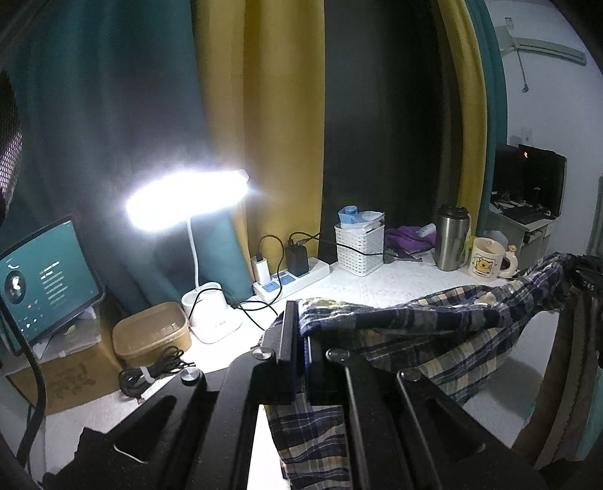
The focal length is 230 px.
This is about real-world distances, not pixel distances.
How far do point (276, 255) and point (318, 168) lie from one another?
8.87 inches

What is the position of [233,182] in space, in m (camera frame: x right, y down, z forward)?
(-0.089, -0.091, 0.293)

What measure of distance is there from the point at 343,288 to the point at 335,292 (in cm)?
2.3

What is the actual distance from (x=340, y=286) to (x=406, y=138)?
57.7 centimetres

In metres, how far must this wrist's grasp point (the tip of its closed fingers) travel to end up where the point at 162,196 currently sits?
0.210

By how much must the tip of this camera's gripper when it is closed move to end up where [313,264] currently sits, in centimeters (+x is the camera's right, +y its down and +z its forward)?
(3.6, 0.2, 46.4)

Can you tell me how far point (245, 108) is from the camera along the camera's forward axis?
377mm

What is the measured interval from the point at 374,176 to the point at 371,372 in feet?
2.304

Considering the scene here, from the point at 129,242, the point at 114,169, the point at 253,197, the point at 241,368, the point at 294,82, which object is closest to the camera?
the point at 241,368

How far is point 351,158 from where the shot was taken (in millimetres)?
622

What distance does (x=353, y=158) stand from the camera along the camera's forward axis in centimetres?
62.4

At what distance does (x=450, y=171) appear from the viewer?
722 millimetres

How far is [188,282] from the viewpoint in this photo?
0.436 m

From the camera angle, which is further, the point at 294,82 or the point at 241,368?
the point at 294,82

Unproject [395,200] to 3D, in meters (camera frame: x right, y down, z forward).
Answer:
(0.339, -0.176, 0.754)

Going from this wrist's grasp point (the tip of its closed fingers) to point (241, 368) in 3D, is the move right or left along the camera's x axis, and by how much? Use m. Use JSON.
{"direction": "left", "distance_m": 0.020}

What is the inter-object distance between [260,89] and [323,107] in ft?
0.438

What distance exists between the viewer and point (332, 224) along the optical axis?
1.931 feet

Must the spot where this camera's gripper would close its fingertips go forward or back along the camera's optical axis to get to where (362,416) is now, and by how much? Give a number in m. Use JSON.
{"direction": "back", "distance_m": 0.082}

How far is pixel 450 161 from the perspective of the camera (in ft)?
2.315

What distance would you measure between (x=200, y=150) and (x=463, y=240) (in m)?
0.584

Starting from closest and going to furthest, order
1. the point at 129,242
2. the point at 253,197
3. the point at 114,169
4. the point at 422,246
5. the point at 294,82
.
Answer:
the point at 114,169 < the point at 129,242 < the point at 294,82 < the point at 253,197 < the point at 422,246

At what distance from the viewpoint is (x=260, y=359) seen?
0.075 m

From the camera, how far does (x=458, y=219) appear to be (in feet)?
1.463

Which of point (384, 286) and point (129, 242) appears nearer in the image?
point (129, 242)

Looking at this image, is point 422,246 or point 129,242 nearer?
point 129,242

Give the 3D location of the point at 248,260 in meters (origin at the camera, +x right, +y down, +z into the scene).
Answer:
(-0.109, 0.021, 0.489)
